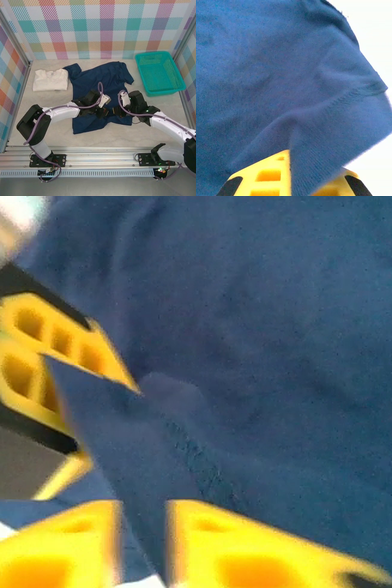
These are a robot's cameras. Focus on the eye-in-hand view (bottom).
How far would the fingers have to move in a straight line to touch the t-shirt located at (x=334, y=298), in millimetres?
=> The t-shirt located at (x=334, y=298) is 153 mm away.
